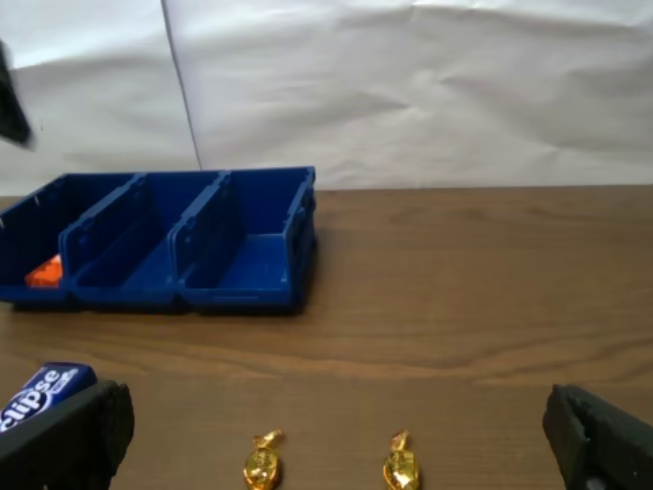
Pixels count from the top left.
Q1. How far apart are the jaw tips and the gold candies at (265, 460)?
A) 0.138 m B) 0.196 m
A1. B) 0.196 m

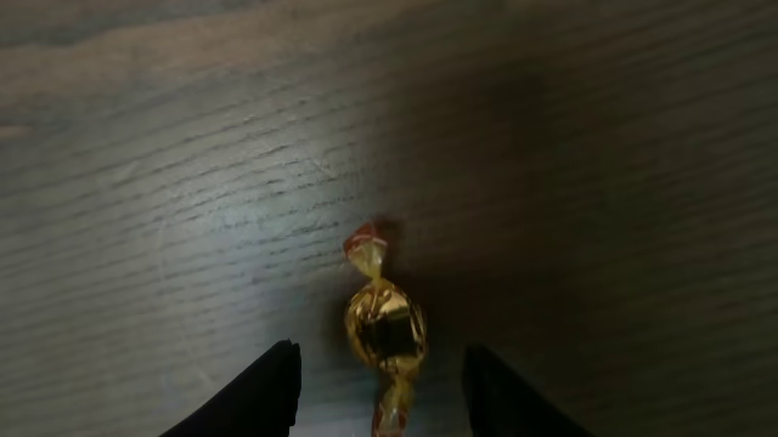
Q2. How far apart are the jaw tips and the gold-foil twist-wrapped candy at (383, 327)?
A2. 0.005 m

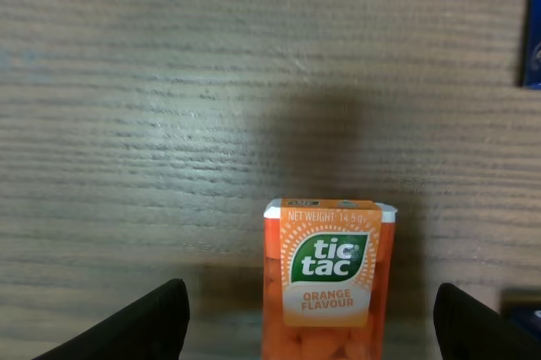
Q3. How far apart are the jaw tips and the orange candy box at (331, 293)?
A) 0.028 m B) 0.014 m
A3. B) 0.014 m

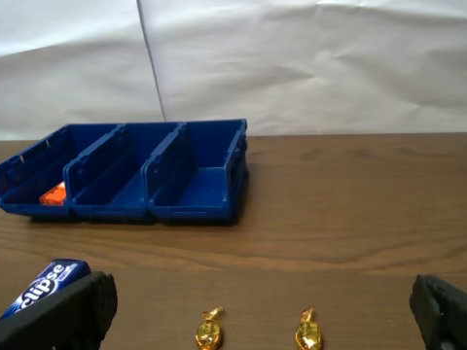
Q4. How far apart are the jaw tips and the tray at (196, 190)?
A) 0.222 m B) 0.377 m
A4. B) 0.377 m

